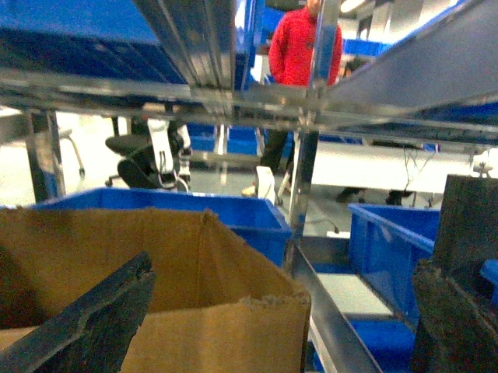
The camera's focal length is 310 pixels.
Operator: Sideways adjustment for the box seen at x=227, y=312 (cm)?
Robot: 2.7 to the left
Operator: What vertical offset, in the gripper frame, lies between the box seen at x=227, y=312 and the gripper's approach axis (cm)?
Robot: 9.8 down
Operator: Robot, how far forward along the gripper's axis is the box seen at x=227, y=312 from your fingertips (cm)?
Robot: 5.8
